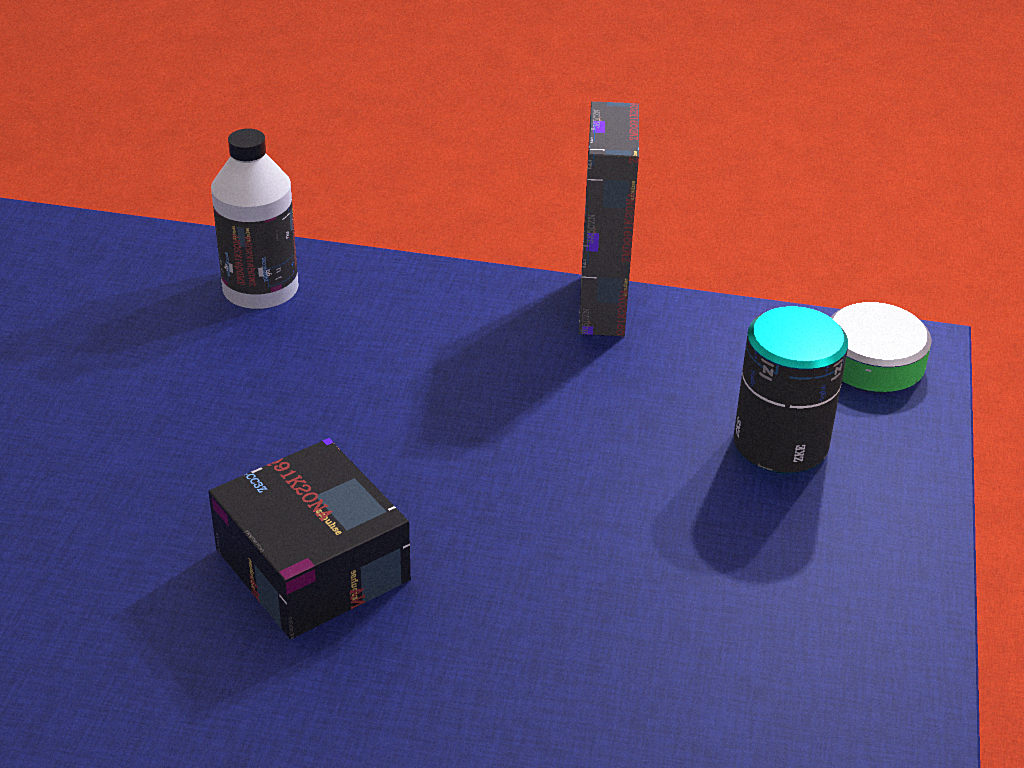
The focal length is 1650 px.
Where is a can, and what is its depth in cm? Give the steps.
Location: (789, 389)
Edges: (779, 472), (802, 307)
Size in the image = √((802 − 779)² + (472 − 307)²) = 167 px
Actual size ≈ 12.6 cm
Depth = focal length × actual size ÷ size in the image = 1650 × 12.6 ÷ 167 = 124.5 cm
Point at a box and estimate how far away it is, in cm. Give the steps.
Location: (609, 217)
Edges: (603, 334), (616, 102)
Size in the image = √((616 − 603)² + (334 − 102)²) = 232 px
Actual size ≈ 19.3 cm
Depth = focal length × actual size ÷ size in the image = 1650 × 19.3 ÷ 232 = 137.3 cm
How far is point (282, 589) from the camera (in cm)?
109.5
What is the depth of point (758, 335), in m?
1.215
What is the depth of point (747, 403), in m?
1.240
